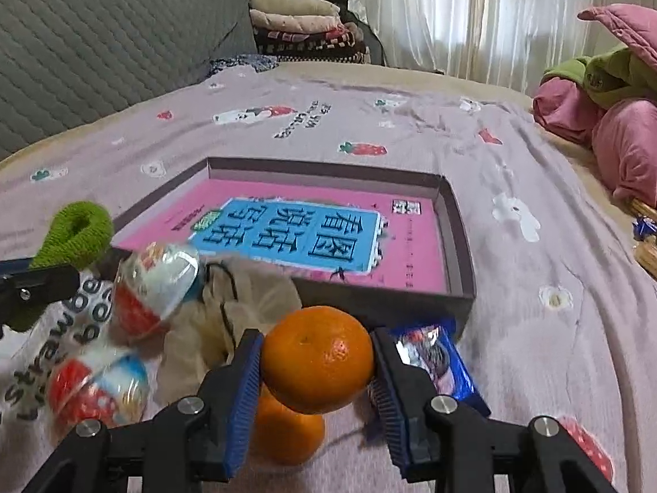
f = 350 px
Does the orange @ (x=317, y=354) have a width below 3 inches? Yes or no?

yes

what sideways direction should the grey headboard @ (x=89, y=58) move in to be centred in the image horizontally?

right

Which way across the photo must the orange @ (x=317, y=354) be dragged so that it reaches the grey headboard @ (x=89, y=58)? Answer right or left.

left

To place the orange @ (x=317, y=354) at the grey headboard @ (x=89, y=58), would a person move it down or up in the picture?

up

